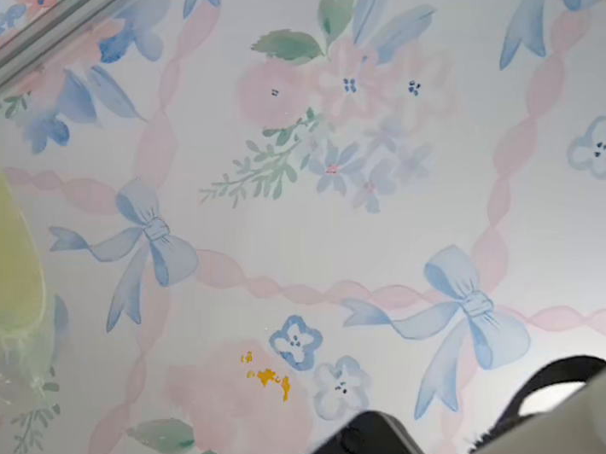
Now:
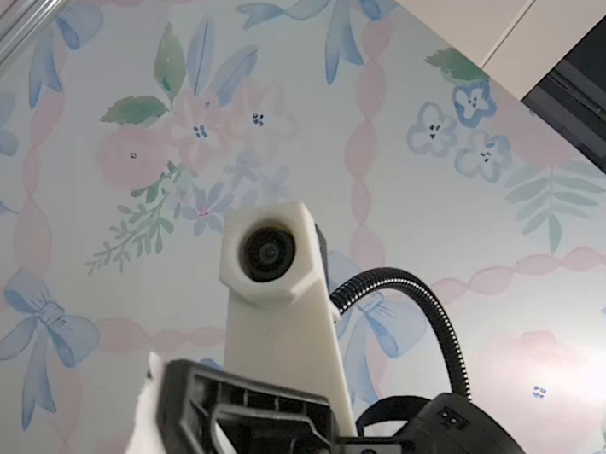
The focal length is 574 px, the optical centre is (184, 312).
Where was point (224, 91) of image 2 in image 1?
[386, 49]
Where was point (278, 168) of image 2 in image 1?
[421, 144]
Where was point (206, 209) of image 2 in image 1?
[334, 167]
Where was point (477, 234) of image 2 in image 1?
out of view
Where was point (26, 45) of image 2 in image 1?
out of view
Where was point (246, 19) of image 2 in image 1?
out of view
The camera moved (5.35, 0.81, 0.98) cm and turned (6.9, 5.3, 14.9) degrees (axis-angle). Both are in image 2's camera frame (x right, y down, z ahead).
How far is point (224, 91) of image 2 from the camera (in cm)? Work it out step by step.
Match in image 1: (386, 49)
Lens distortion: small, but non-square pixels can throw off triangulation
Depth ≈ 73.5 cm
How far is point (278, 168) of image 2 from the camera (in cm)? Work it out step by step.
Match in image 1: (421, 144)
Lens distortion: small, but non-square pixels can throw off triangulation
Depth ≈ 71.5 cm
